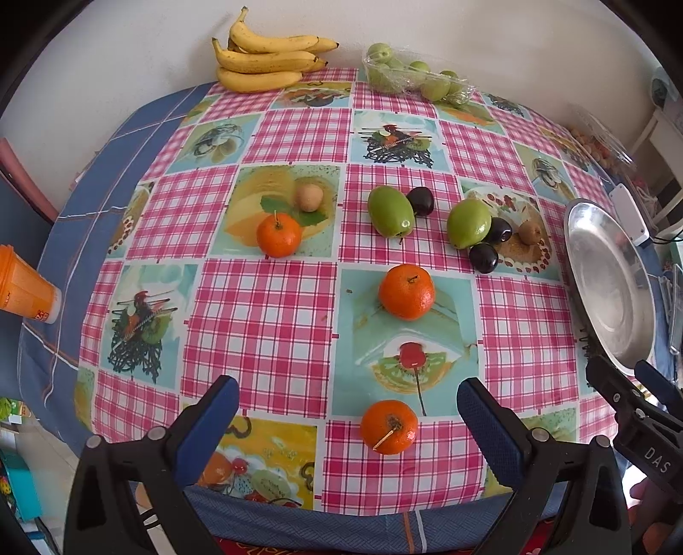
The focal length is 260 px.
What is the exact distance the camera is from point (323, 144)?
0.262 meters

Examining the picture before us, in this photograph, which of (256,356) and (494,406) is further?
(256,356)

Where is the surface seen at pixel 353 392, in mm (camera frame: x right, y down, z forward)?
(5, 64, 177)

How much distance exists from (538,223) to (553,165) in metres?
0.171

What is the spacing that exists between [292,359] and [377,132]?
10.85 inches

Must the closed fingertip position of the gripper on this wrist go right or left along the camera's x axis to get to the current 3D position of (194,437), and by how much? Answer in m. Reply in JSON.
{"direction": "left", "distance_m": 0.049}

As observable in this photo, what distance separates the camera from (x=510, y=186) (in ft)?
0.825

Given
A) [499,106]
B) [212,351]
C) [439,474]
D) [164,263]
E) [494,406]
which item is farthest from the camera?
[499,106]

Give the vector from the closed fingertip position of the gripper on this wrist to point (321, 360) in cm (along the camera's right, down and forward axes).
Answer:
(-1.7, 0.8, 5.4)

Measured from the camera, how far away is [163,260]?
21.1 cm

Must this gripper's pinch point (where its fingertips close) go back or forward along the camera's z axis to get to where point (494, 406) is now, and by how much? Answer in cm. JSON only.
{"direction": "back", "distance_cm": 5.0}

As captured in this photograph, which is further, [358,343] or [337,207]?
[337,207]

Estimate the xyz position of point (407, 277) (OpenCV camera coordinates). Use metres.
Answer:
(0.041, -0.016, 0.172)

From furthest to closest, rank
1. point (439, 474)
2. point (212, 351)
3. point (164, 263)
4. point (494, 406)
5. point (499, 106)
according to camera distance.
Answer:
point (499, 106)
point (164, 263)
point (212, 351)
point (439, 474)
point (494, 406)

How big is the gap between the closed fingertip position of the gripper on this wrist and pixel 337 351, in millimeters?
57

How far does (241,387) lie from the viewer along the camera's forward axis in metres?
0.176

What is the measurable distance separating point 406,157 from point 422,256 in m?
0.130

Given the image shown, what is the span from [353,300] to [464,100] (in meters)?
0.371

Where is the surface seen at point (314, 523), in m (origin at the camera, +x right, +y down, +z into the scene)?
(-0.023, 0.158, 0.136)

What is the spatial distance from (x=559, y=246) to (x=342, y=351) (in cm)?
27.4

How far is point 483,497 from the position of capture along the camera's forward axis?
5.67 inches

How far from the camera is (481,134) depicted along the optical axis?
0.935 feet

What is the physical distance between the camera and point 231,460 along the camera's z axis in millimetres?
155

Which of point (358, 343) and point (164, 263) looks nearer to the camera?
point (358, 343)

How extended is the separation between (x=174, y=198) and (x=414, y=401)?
32.0 centimetres

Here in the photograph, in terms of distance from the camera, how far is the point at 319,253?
21.4 cm

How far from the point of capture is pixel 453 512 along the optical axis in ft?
0.449
